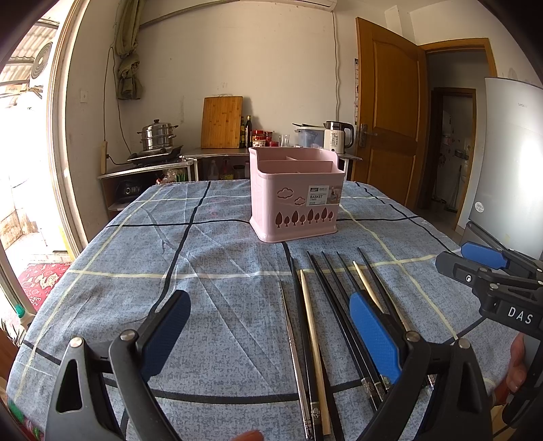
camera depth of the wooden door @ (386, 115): 1225 mm
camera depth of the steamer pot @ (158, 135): 1151 mm
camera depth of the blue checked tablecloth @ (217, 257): 280 mm
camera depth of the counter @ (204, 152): 1269 mm
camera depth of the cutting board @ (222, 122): 1411 mm
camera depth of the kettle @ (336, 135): 1197 mm
